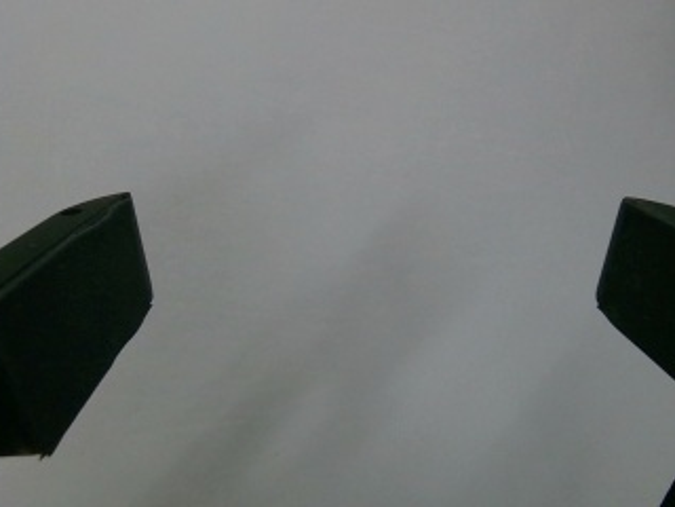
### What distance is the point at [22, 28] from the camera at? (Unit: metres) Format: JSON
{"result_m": 0.225}

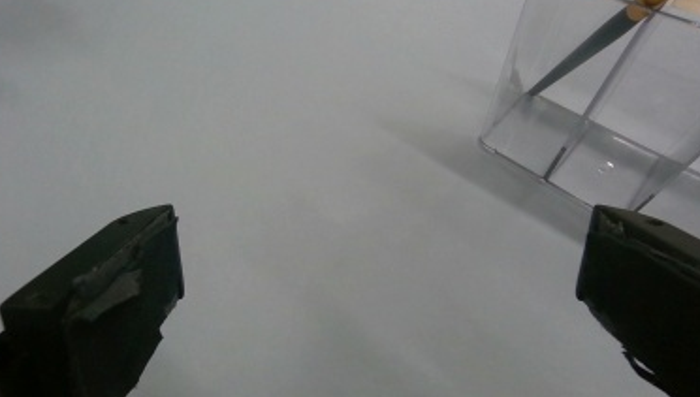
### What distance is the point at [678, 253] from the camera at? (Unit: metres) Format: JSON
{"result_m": 0.070}

